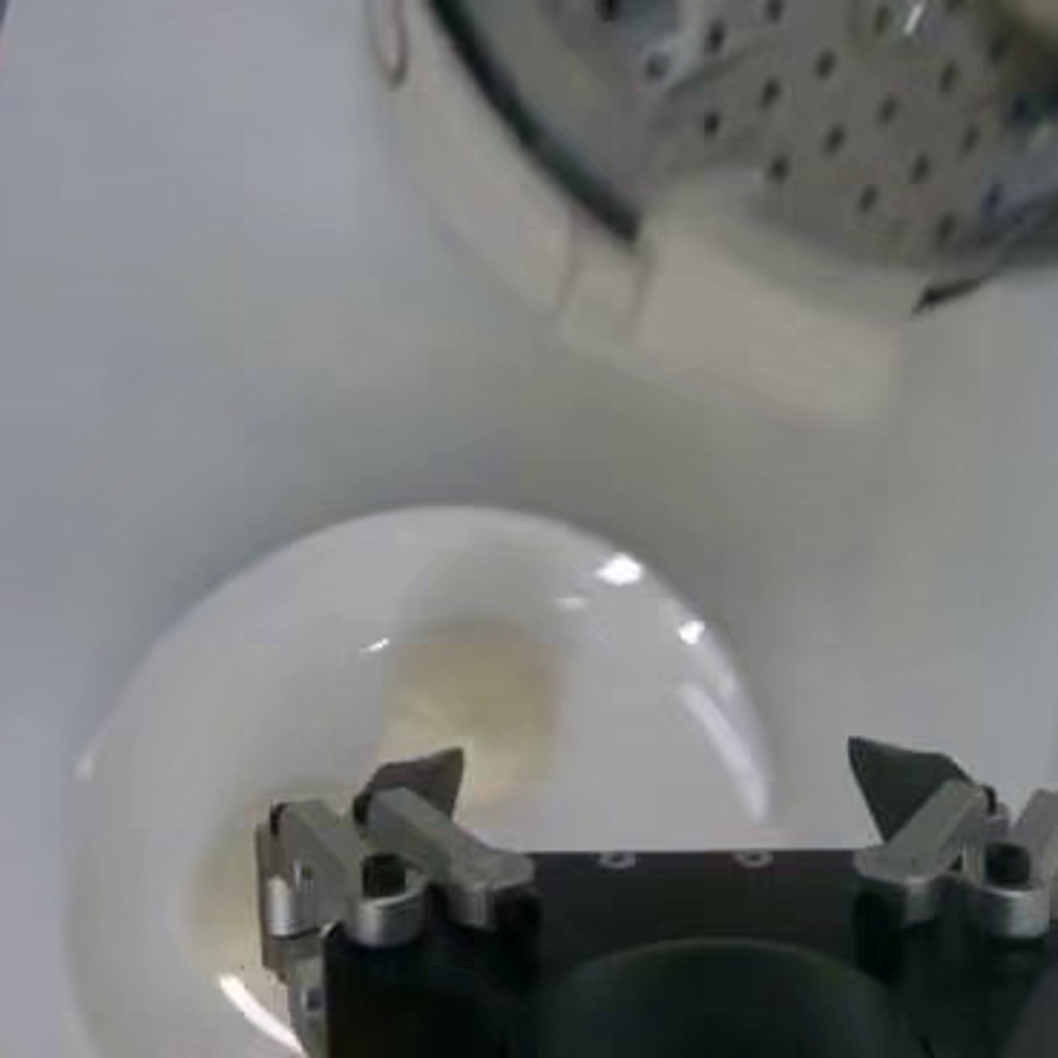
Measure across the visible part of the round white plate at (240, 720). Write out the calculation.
True size: about 28.9 cm
Edge pixels: (70, 896), (696, 619)
Apparent size = sqrt((696 - 70)^2 + (896 - 619)^2) = 685 px
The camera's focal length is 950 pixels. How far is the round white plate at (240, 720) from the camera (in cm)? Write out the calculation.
Distance = focal length * true size / apparent size = 950 * 28.9 / 685 = 40.1 cm
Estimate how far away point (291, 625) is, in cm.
40.1
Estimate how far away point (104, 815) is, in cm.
38.4
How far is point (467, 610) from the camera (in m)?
0.428
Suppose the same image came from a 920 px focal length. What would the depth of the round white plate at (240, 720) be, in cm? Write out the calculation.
Distance = focal length * true size / apparent size = 920 * 28.9 / 685 = 38.8 cm
